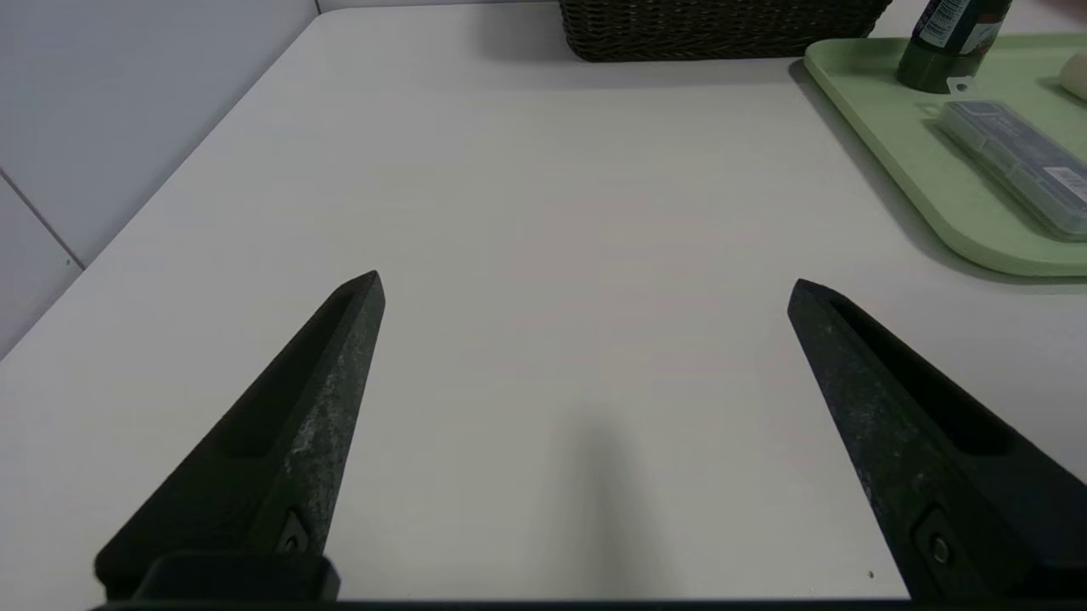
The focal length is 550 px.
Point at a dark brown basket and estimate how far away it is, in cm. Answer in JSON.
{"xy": [621, 30], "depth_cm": 41.2}
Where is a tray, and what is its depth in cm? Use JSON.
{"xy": [975, 215], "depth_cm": 28.2}
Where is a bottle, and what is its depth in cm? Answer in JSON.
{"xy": [956, 30], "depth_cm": 34.3}
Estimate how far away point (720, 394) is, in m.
0.21
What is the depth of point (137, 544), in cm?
6.1
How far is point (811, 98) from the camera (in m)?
0.38
